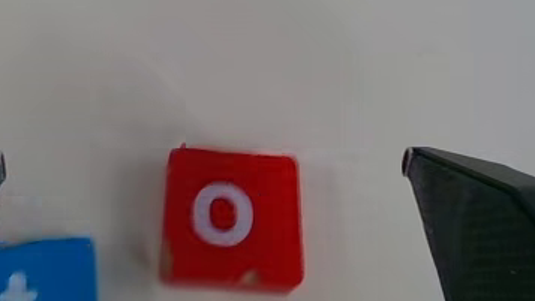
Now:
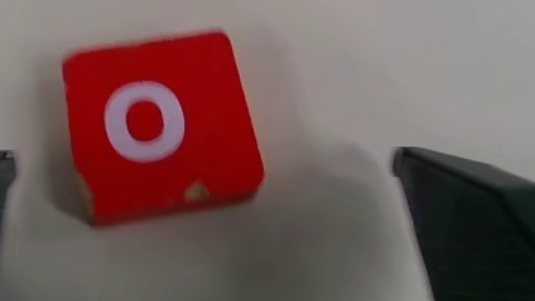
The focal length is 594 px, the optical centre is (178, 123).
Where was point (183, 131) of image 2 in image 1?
[249, 228]
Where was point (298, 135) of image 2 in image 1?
[338, 251]
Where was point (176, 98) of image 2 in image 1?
[249, 201]
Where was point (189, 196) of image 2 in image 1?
[244, 280]
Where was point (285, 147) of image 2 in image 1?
[325, 258]
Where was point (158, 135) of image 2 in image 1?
[230, 227]
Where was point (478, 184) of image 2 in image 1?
on the gripper
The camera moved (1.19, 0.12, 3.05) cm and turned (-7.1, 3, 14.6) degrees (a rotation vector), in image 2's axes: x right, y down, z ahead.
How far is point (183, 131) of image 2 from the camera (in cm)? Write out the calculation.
In image 1: (249, 228)
Lens distortion: small
Without the rotation = (249, 228) rotated by (7.1, -3, -14.6) degrees = (232, 137)
Disparity in x = 232 − 183 = 49 px
Pixels from centre = 232 − 178 = 54 px
Depth = (focal length × move right − pixels from centre × move ahead) ÷ disparity = (594 × 1.19 − 54 × 3.05) ÷ 49 = (706.86 − 164.7) ÷ 49 = 542.16 ÷ 49 = 11.1 cm
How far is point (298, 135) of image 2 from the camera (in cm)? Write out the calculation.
In image 1: (338, 251)
Lens distortion: small
Without the rotation = (338, 251) rotated by (7.1, -3, -14.6) degrees = (320, 136)
Disparity in x = 320 − 298 = 22 px
Pixels from centre = 320 − 178 = 142 px
Depth = (focal length × move right − pixels from centre × move ahead) ÷ disparity = (594 × 1.19 − 142 × 3.05) ÷ 22 = (706.86 − 433.1) ÷ 22 = 273.76 ÷ 22 = 12.4 cm
